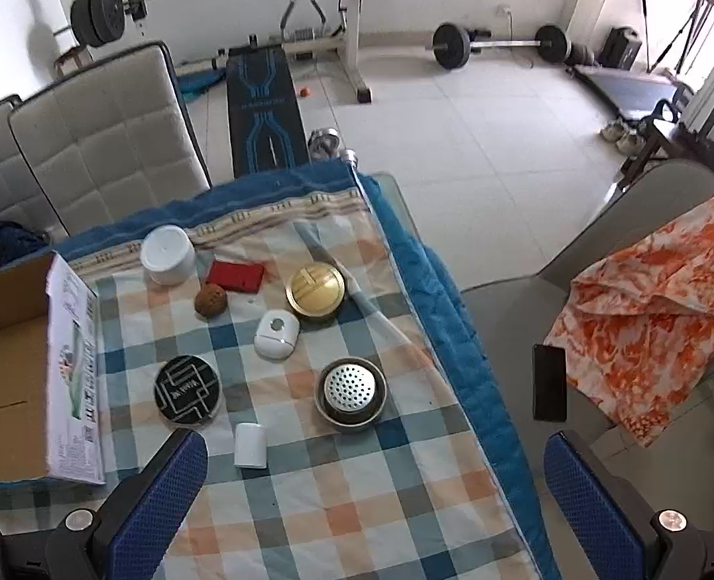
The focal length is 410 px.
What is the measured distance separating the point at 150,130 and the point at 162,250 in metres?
0.447

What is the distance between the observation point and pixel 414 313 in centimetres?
45.5

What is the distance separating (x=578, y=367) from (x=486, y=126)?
4.491 ft

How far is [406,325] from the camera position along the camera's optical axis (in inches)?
17.68

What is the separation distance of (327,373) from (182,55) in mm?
2086

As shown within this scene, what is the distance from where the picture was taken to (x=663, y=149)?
4.050 ft

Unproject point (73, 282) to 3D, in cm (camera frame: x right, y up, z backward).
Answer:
(-34.1, 1.5, -40.6)

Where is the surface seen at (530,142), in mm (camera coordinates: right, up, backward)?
(796, 701, -1701)

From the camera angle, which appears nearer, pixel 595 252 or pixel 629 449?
pixel 595 252

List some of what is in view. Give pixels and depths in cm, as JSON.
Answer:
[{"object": "white cylinder", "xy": [250, 445], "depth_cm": 38.0}]

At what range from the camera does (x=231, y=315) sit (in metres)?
0.465

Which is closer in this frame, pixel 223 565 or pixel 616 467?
pixel 223 565

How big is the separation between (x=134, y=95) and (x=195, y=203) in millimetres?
380

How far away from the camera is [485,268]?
1352 millimetres

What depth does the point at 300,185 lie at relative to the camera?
52.9cm

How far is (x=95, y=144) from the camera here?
71.4 centimetres

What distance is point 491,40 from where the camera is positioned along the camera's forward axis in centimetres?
214.4
